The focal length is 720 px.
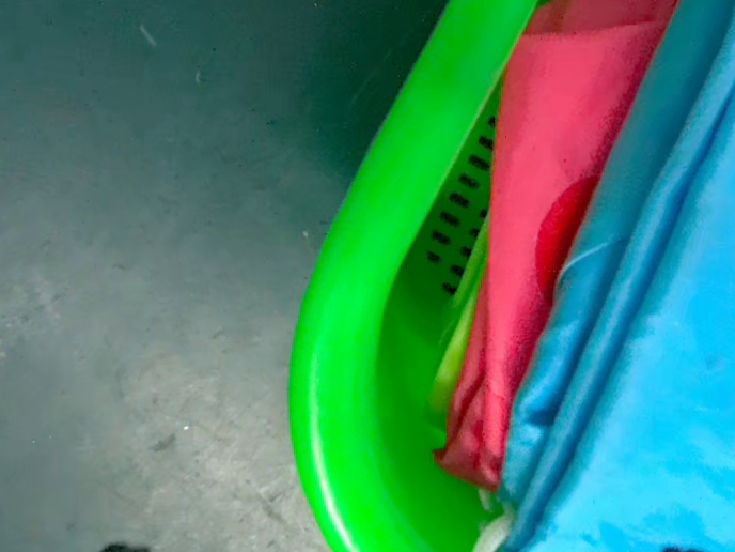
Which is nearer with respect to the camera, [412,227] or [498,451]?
[412,227]

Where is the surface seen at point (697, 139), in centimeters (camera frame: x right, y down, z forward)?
(6.4, -2.5, 13.3)

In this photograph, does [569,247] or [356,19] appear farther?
[356,19]

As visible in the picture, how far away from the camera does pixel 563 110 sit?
0.145 m

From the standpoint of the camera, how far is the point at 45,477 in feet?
0.793

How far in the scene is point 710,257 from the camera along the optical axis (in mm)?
139

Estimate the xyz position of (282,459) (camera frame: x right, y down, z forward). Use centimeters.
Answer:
(-2.7, 5.6, 25.1)

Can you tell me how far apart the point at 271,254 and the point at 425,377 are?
8.3cm

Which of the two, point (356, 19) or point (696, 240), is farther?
point (356, 19)

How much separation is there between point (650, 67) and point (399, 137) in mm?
55

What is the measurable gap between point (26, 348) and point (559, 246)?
0.548 feet

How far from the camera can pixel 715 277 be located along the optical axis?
140mm

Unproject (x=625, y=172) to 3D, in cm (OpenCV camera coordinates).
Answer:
(5.3, -2.0, 14.3)

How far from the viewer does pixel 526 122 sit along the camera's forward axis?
0.146 meters

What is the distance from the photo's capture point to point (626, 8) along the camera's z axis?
5.67 inches

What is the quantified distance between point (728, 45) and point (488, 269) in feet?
0.207

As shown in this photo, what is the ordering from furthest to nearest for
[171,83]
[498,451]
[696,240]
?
[171,83] > [498,451] > [696,240]

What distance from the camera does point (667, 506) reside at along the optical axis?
0.153 m

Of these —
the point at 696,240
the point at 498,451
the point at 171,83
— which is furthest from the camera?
the point at 171,83

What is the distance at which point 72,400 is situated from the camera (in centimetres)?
23.6

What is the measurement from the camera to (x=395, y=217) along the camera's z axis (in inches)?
5.32

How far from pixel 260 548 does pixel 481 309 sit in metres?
0.141

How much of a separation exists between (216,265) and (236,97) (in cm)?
5.0
